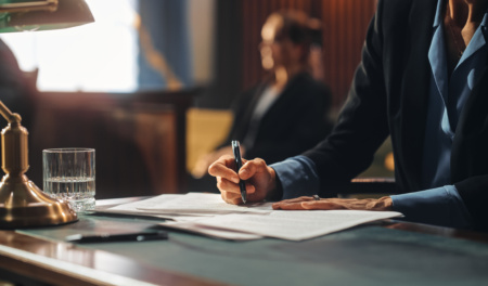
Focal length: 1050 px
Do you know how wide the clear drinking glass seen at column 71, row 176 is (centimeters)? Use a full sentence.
The width across the clear drinking glass seen at column 71, row 176 works out to 8.3 cm.
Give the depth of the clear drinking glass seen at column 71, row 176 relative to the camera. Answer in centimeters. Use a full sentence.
The z-distance from the camera to the clear drinking glass seen at column 71, row 176 is 150.3 cm.
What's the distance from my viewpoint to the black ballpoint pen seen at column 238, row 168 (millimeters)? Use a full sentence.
The camera is separated from the black ballpoint pen seen at column 238, row 168 by 1591 mm.
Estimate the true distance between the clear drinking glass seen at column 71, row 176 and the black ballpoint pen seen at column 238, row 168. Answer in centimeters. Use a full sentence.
The distance from the clear drinking glass seen at column 71, row 176 to the black ballpoint pen seen at column 238, row 168 is 25.5 cm.
